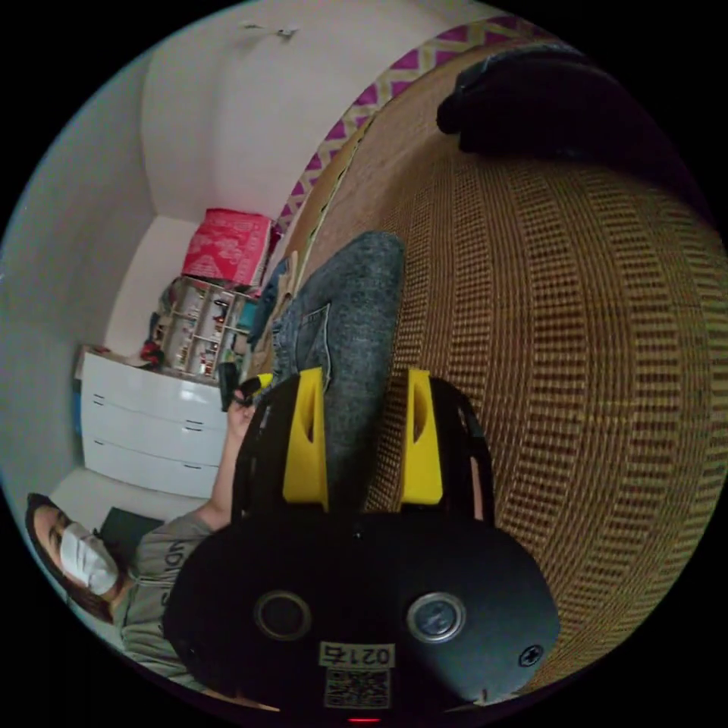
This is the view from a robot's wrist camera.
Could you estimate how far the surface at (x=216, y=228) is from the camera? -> 1.92 metres
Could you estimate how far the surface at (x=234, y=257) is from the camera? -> 2.05 metres
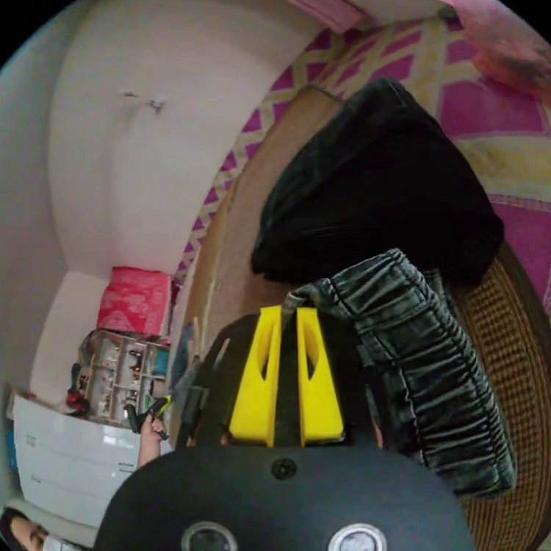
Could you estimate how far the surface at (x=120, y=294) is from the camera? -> 2.55 metres
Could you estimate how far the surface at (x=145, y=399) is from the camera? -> 2.27 metres
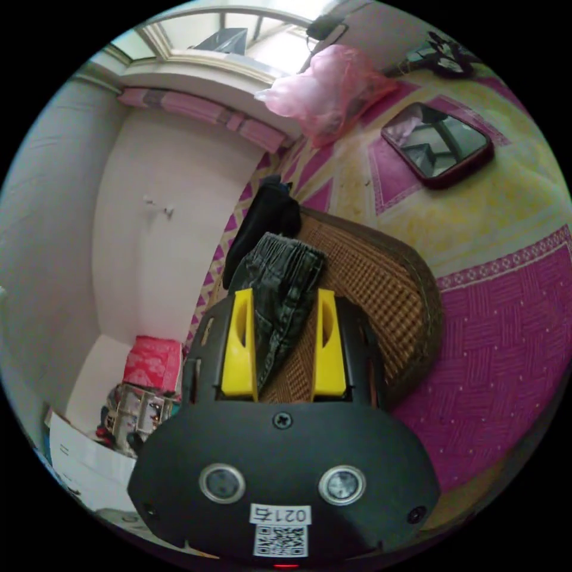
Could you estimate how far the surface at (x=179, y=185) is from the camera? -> 1.50 metres
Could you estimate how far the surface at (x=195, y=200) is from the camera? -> 1.65 metres
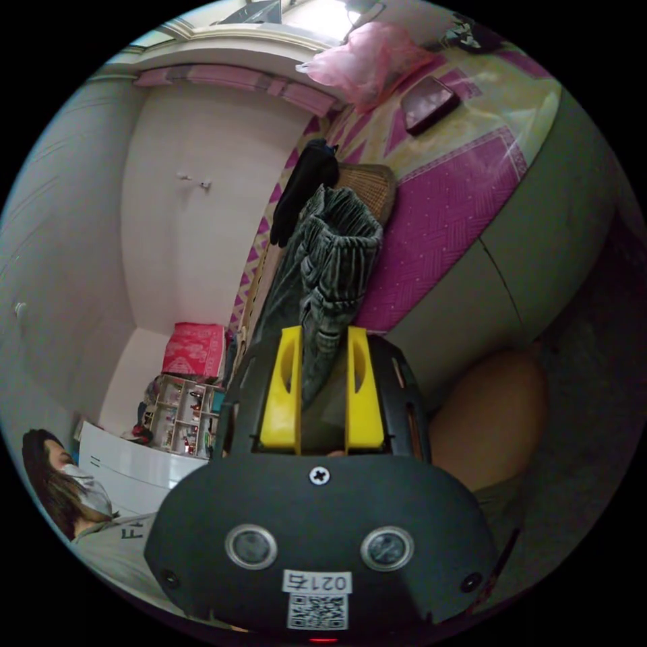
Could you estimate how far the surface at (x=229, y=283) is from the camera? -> 2.43 metres
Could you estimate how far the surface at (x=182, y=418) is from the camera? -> 2.32 metres
